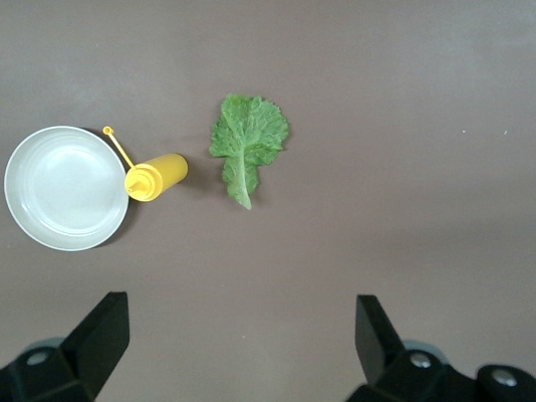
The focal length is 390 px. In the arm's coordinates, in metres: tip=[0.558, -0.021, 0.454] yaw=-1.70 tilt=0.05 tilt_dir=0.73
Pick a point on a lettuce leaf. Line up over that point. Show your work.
Lettuce leaf: pixel (250, 133)
Going straight down, the gripper lands at: (272, 176)
Offset right in the picture ≈ -0.032 m
Offset up in the picture ≈ 0.068 m
Picture right, in the arm's axes = (cos(yaw), sin(yaw)) = (cos(-1.70), sin(-1.70)) = (-0.129, -0.992)
Picture up, in the arm's axes = (-sin(yaw), cos(yaw)) = (0.992, -0.129)
Move = offset right * picture right + offset up * picture up = -0.032 * (-0.129, -0.992) + 0.068 * (0.992, -0.129) = (0.072, 0.023) m
New position = tip + move = (0.558, -0.021) + (0.072, 0.023) = (0.630, 0.002) m
Length of the move = sqrt(0.072^2 + 0.023^2) = 0.076 m
Lined up already (within 0.02 m)? 0.076 >= 0.02, so no
